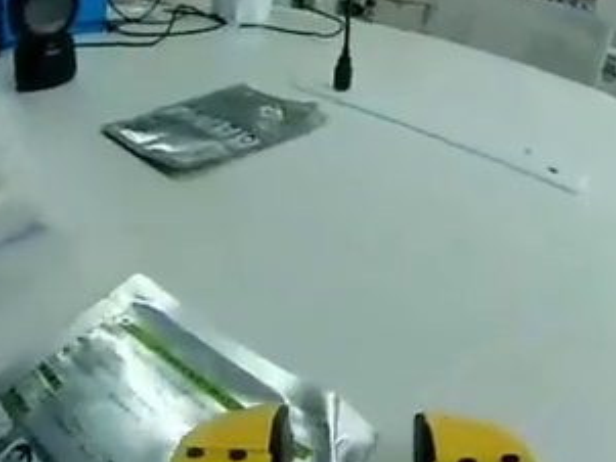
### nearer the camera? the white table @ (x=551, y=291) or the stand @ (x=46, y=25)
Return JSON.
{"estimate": "white table"}

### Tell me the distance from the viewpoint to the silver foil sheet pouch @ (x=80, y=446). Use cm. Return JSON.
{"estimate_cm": 10.9}

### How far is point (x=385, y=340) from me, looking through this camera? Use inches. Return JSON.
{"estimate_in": 6.5}

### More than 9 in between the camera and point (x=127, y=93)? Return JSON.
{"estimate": true}

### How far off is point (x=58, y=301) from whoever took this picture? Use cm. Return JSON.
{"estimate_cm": 16.4}

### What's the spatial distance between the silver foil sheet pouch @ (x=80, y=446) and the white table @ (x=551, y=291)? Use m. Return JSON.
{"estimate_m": 0.211}

